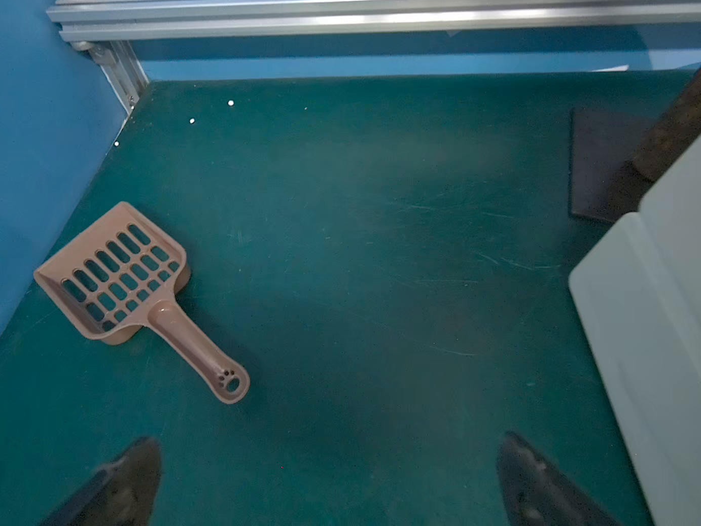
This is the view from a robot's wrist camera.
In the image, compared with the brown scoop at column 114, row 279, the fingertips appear lower.
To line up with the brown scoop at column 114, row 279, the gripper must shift left.
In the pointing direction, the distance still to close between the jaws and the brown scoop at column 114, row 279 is 0.175 m.
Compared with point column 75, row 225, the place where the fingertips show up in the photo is lower.
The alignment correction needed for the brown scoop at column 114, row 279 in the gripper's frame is 0.174 m to the left and 0.063 m down.
